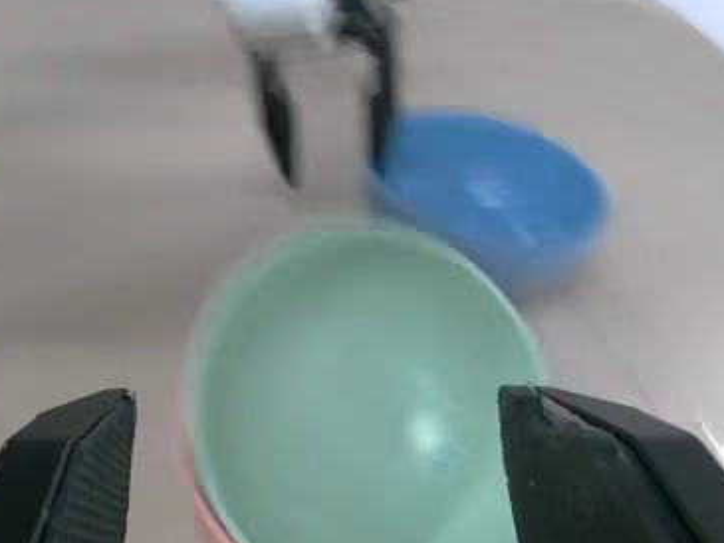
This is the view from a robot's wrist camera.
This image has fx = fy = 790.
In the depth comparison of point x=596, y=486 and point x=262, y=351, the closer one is point x=596, y=486.
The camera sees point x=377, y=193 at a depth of 40.3 centimetres.
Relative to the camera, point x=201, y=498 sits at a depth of 24.4 centimetres.
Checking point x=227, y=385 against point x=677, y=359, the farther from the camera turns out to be point x=677, y=359.
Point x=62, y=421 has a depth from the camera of 8.0 centimetres.
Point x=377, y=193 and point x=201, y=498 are 20.3 centimetres apart.
